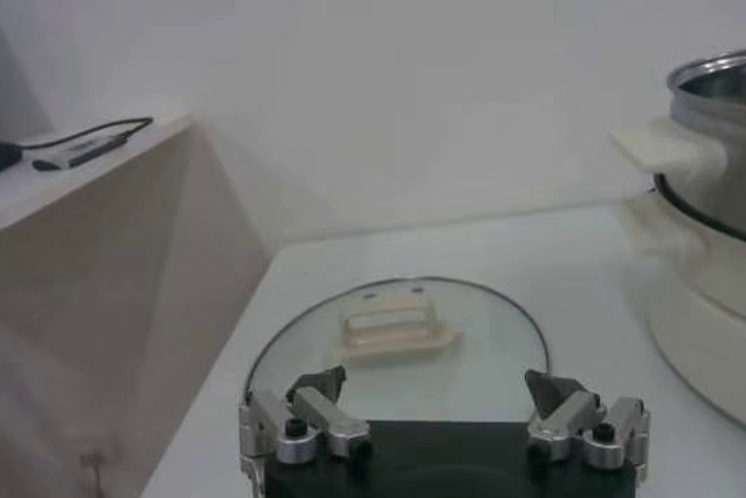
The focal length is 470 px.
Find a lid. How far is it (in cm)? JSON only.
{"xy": [434, 344], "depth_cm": 40.5}
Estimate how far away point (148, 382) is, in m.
0.836
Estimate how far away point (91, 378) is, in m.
0.833
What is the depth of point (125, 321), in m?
0.772
